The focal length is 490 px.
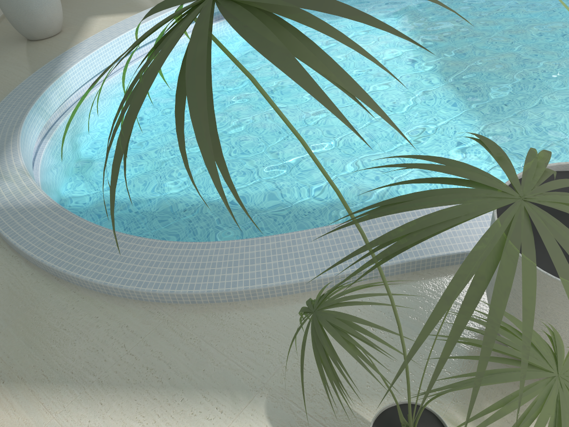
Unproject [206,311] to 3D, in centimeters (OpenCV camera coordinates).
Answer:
(-37, 46, 235)

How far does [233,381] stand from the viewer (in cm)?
205

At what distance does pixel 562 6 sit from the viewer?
17.1 feet

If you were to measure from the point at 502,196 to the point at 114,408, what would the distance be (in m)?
1.88

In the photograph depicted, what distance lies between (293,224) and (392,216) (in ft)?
2.47

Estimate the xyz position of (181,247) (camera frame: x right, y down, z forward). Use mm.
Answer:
(-542, 177, 2590)

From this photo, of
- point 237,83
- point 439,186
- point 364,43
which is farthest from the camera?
point 364,43

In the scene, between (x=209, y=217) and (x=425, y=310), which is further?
(x=209, y=217)

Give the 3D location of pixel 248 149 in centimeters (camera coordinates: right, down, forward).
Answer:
(-28, -50, 385)

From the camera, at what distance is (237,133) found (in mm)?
4050

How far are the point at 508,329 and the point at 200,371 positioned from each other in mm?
1353

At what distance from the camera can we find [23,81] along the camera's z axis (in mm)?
4560

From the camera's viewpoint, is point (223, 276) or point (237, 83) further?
point (237, 83)

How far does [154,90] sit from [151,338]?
3.22 metres

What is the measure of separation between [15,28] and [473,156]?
5079 mm

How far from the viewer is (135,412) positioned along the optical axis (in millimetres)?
1993

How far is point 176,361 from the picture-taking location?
2.16m

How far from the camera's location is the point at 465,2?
18.5 ft

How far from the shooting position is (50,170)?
397 cm

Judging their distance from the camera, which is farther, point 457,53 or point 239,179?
point 457,53

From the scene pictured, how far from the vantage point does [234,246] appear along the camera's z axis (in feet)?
8.35

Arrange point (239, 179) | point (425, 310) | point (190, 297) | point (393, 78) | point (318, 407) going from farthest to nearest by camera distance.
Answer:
point (393, 78), point (239, 179), point (190, 297), point (425, 310), point (318, 407)

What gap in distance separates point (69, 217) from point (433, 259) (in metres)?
2.07
